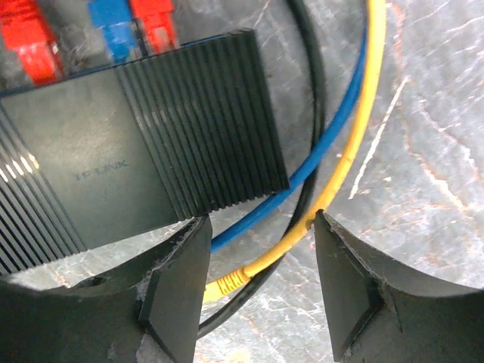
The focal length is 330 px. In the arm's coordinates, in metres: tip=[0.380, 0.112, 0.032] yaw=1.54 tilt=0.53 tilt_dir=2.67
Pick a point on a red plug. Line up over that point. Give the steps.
Red plug: pixel (26, 32)
Going straight down, the gripper lands at: (257, 207)
Offset right in the picture ~ -0.078 m
Offset up in the picture ~ 0.079 m
Picture right, in the arm's axes = (cos(yaw), sin(yaw)) = (cos(1.54), sin(1.54)) = (0.031, 1.000)
Picture up, in the arm's axes = (-sin(yaw), cos(yaw)) = (-1.000, 0.031)
Move = offset right * picture right + offset up * picture up = -0.078 * (0.031, 1.000) + 0.079 * (-1.000, 0.031) = (-0.081, -0.076) m
New position = tip + move = (0.380, 0.112) + (-0.081, -0.076) = (0.299, 0.036) m
Distance to move = sqrt((-0.081)**2 + (-0.076)**2) = 0.111 m
Lined up already (within 0.02 m)? 0.111 >= 0.02, so no
